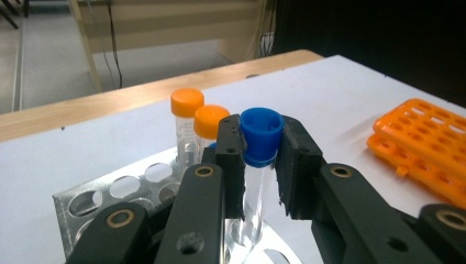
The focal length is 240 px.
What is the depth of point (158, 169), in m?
0.17
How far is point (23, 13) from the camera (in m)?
2.89
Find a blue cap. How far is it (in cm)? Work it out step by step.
Position in the image: (261, 121)
Edge pixels: (262, 108), (262, 166)
Size in the image = 166 − 108 = 58 px
Real size ≈ 2.7 cm
Distance from the camera = focal length × real size ÷ size in the image = 240 × 2.7 ÷ 58 = 11.2 cm
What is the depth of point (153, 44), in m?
1.48
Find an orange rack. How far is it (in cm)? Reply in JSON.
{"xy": [418, 140], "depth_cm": 27.5}
